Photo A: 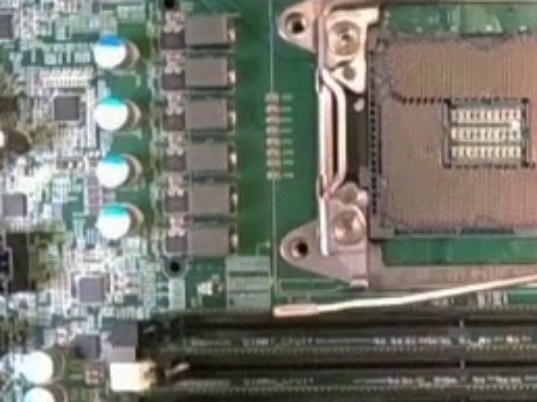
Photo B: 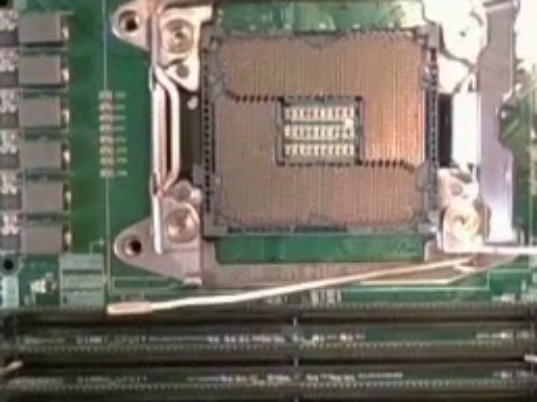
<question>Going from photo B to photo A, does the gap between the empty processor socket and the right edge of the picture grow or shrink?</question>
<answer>Shrink.</answer>
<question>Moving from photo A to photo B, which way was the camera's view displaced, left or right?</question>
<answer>Right.</answer>
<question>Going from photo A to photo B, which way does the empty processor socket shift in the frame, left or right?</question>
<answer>Left.</answer>
